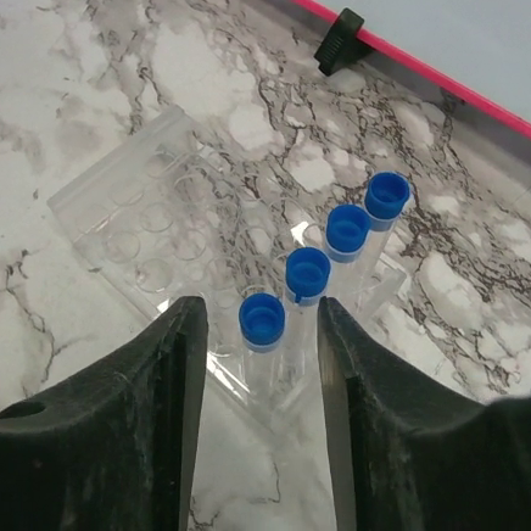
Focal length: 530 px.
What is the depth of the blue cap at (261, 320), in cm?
14.9
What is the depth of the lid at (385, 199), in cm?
16.9
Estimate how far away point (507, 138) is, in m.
0.289
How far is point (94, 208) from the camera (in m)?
0.259
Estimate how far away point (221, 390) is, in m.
0.218
